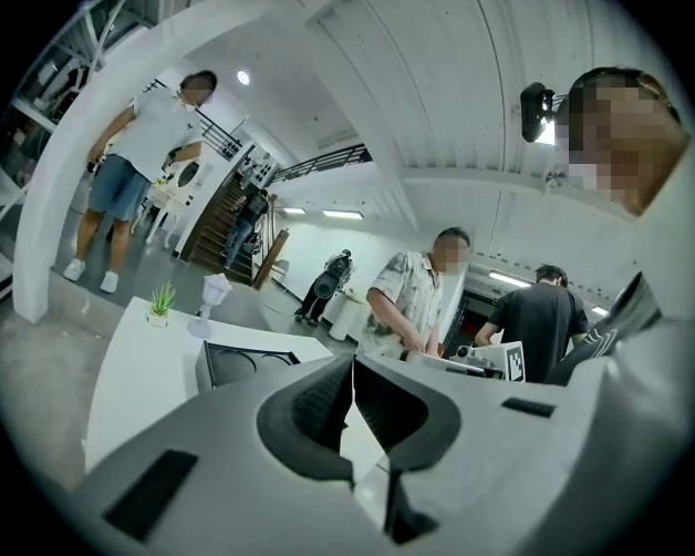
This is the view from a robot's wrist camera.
the box seen at <244, 366> depth:
0.3 m
the surface at <374, 239> depth beyond the surface at <393, 182>:
1.3 m
3D distance between the box seen at <244, 366> and the surface at <374, 239>:
3.3 m
foreground pick, the surface at <407, 223> vs the surface at <230, 317>:
the surface at <230, 317>
the surface at <485, 250> camera depth:
2.5 m
camera-to-surface at <336, 319> distance:
2.8 m
est. distance the surface at <393, 182> to the surface at <485, 250>:
2.1 m
